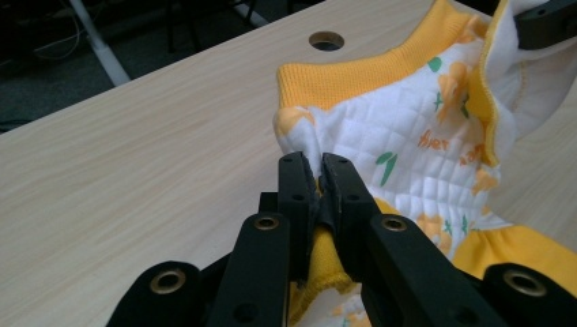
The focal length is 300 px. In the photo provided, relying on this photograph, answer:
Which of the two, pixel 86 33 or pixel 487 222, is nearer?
pixel 487 222

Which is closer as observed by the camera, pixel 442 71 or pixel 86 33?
pixel 442 71

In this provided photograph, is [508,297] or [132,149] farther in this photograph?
[132,149]

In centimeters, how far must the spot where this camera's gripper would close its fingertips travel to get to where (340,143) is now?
1.9

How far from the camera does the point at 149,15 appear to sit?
1.667 m

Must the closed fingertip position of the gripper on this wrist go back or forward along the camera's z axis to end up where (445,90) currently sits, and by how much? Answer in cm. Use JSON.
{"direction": "forward", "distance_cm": 2.5}

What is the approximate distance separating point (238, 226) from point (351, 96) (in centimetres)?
16.8

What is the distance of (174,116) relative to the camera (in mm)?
324

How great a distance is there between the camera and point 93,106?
331mm

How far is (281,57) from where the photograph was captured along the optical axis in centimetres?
39.0

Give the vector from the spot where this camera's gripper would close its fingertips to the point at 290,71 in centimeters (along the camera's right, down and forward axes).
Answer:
(-0.9, -4.3, 0.1)

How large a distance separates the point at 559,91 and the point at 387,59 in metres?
0.127

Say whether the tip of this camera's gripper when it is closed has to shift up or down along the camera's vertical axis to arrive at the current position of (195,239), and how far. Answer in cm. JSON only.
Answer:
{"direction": "down", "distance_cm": 5.5}

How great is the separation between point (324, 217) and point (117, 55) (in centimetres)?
170.3

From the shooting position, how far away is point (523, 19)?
0.142 meters

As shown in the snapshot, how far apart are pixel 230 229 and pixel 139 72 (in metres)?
1.394

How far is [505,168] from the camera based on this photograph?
0.291 metres

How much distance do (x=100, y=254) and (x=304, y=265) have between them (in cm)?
22.4

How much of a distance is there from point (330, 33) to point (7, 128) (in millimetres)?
1394

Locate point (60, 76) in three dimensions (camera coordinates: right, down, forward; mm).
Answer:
(-1055, -401, 1354)

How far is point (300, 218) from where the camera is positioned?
0.257 ft

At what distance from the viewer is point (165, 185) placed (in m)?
0.272

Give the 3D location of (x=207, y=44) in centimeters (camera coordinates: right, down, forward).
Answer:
(-41.8, -61.5, 151.7)

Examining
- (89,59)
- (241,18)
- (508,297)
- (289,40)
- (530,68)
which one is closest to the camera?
(508,297)

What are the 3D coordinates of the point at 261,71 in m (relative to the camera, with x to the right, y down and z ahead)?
(-0.034, -0.116, 0.373)

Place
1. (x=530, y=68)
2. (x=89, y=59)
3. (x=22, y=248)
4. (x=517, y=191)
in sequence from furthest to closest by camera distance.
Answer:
(x=89, y=59) → (x=517, y=191) → (x=22, y=248) → (x=530, y=68)

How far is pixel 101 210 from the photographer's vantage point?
256mm
